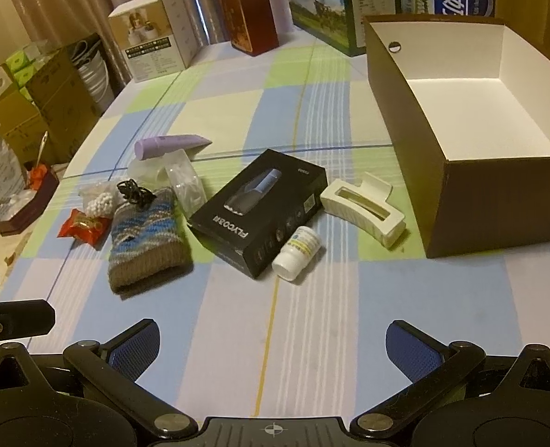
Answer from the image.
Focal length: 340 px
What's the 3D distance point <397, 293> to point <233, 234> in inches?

6.0 inches.

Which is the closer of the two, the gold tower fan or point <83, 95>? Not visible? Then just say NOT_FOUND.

NOT_FOUND

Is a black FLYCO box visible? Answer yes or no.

Yes.

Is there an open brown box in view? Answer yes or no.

Yes.

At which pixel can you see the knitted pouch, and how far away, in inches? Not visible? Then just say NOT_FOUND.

<149, 237>, 13.6 inches

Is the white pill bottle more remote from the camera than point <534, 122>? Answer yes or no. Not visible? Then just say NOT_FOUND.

No.

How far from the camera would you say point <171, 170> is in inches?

14.7 inches.

